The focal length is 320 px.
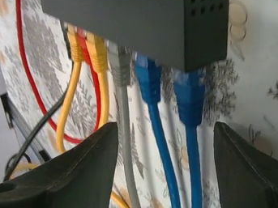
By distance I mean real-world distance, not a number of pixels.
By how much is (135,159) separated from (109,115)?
42 millimetres

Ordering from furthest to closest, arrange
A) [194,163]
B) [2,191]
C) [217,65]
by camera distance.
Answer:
[194,163], [217,65], [2,191]

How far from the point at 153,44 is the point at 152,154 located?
0.111 metres

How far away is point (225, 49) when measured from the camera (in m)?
0.135

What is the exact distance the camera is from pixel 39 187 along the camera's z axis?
7.7 cm

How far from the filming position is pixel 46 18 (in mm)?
321

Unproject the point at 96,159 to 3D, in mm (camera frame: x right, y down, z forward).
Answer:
(-13, 18, 106)

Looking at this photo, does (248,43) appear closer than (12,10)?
Yes

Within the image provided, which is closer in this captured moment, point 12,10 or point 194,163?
point 194,163

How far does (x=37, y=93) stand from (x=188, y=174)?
0.924ft

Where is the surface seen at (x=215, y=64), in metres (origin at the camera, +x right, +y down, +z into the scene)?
(0.035, -0.018, 0.145)

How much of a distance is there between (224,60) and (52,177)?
0.294ft

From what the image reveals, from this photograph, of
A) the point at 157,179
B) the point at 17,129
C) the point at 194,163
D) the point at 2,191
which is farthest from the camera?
the point at 17,129

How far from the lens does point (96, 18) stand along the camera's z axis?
0.570 ft

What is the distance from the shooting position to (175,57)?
0.419 ft

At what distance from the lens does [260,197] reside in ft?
0.234

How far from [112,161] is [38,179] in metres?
0.053

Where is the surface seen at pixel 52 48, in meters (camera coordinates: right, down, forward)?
(-0.089, -0.058, 0.335)

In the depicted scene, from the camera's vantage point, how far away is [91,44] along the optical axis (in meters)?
0.212

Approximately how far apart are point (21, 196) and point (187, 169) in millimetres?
143

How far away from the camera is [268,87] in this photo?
0.124 meters

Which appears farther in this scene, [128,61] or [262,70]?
[128,61]

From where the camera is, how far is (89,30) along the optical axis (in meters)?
0.185
